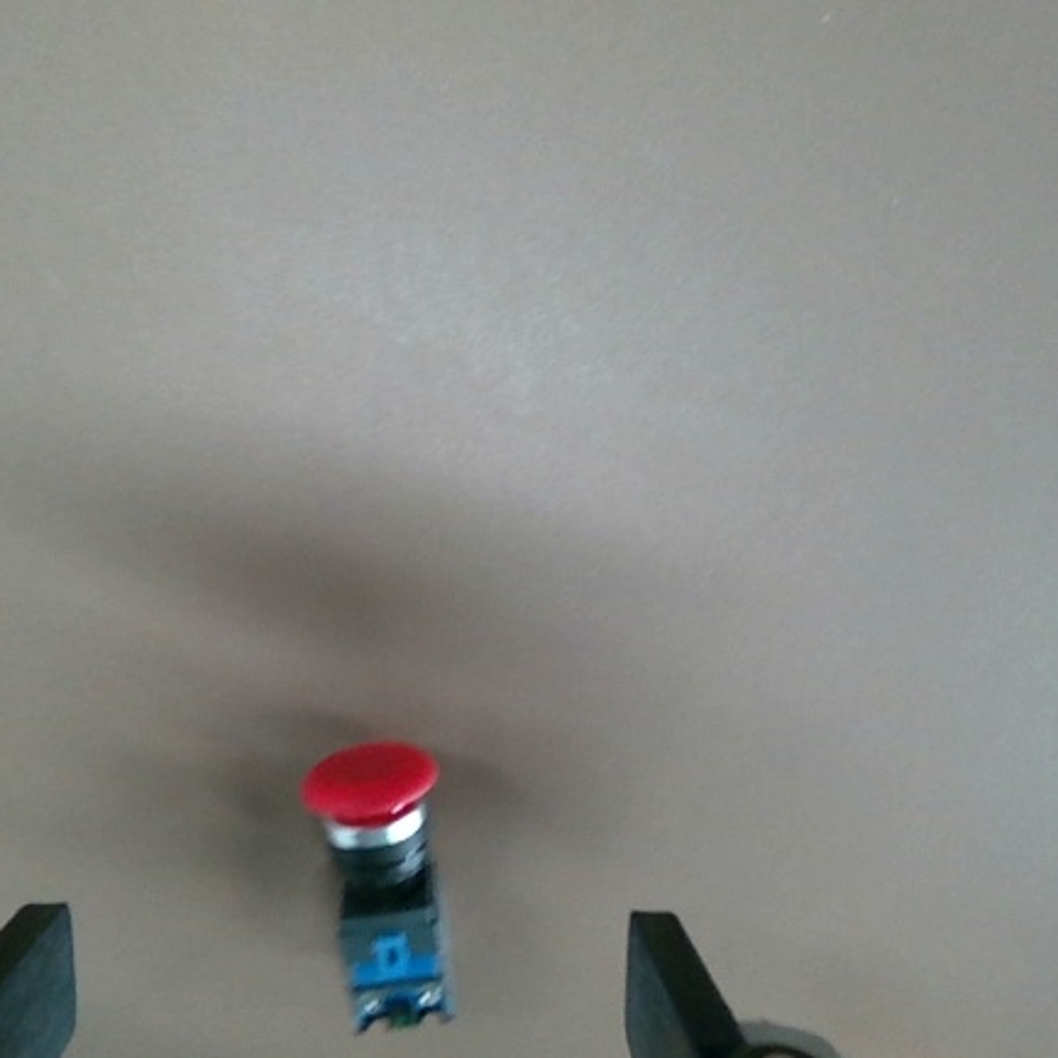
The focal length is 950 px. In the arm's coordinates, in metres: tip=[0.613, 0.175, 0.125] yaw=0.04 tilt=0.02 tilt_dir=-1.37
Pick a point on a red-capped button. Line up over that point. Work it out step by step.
Red-capped button: pixel (370, 783)
Going straight down, the gripper lands at: (380, 733)
Gap right in the picture ≈ -0.002 m
Gap up in the picture ≈ -0.009 m
Picture right, in the arm's axes = (cos(yaw), sin(yaw)) = (cos(0.04), sin(0.04)) = (0.999, 0.040)
Picture up, in the arm's axes = (-sin(yaw), cos(yaw)) = (-0.040, 0.999)
Move = gap right · picture right + gap up · picture up = -0.002 · (0.999, 0.040) + (-0.009) · (-0.040, 0.999) = (-0.002, -0.009) m
Goal = tip + move = (0.613, 0.175) + (-0.002, -0.009) = (0.611, 0.166) m
Distance to move = √((-0.002)² + (-0.009)²) = 0.009 m
Already lined up (within 0.02 m)? 0.009 < 0.02, so yes
